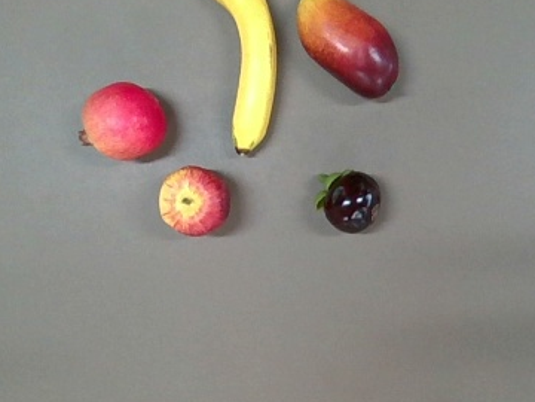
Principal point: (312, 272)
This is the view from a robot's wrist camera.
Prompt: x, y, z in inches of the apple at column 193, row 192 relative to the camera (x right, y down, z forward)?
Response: (-4.5, -3.0, 21.9)

